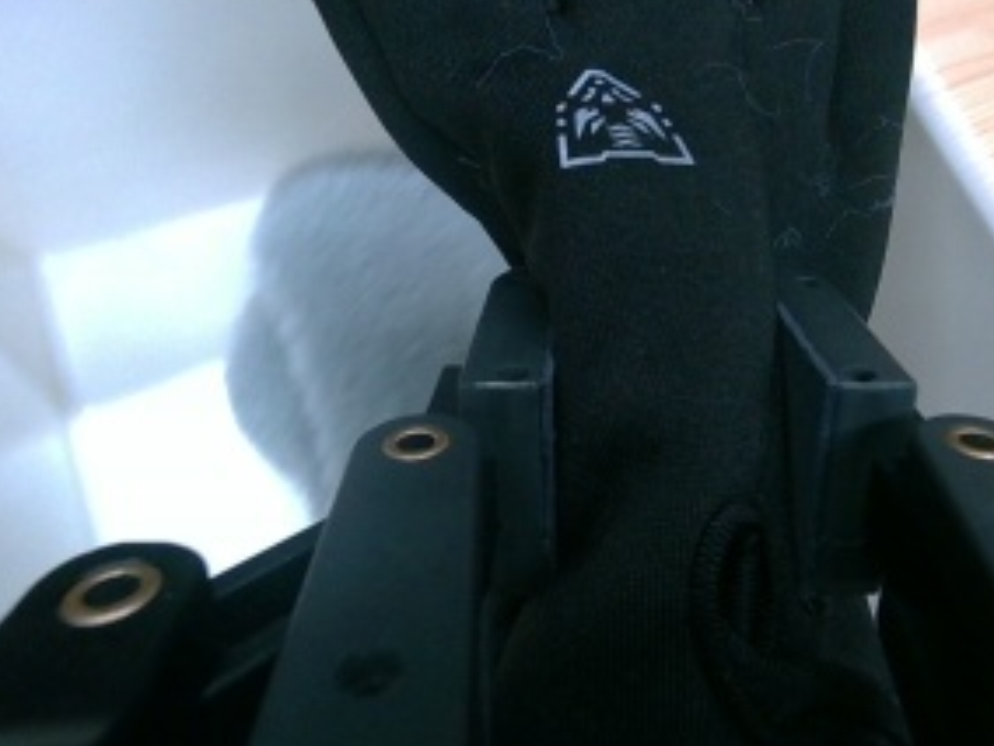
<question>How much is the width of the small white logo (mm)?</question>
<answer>14 millimetres</answer>
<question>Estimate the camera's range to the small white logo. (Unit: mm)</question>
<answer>97 millimetres</answer>
